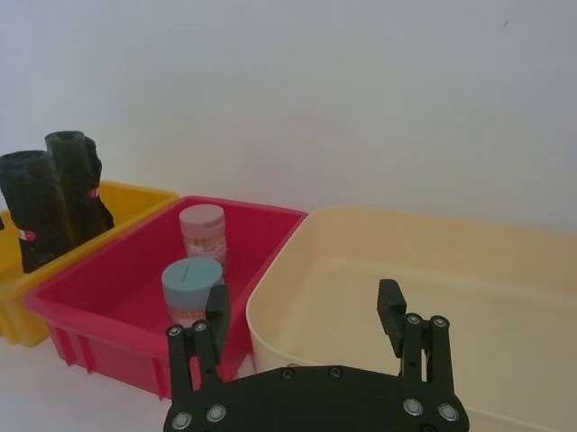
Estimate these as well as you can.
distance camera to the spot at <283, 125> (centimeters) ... 50.3
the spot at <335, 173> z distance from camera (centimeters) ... 50.8
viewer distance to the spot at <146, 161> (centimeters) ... 60.6
